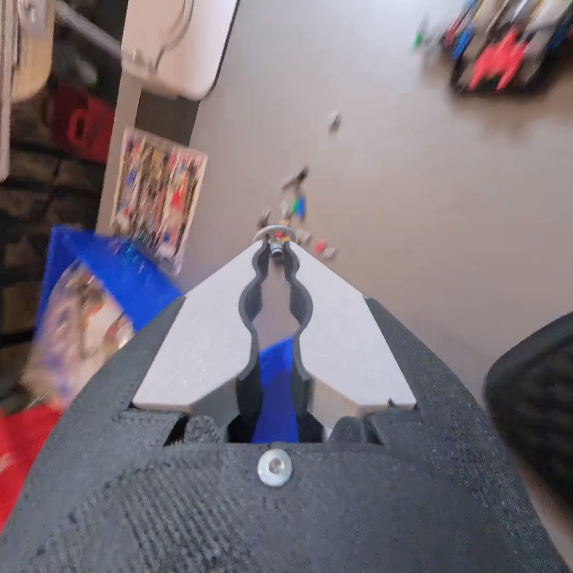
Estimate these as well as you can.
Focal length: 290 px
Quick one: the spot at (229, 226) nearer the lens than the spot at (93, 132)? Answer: yes
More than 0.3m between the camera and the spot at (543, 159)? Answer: no
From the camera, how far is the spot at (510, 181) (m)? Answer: 0.202m
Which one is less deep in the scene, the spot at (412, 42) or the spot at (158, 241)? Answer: the spot at (412, 42)
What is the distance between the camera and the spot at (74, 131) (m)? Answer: 1.446m
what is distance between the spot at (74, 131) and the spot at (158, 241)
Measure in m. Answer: 1.590m
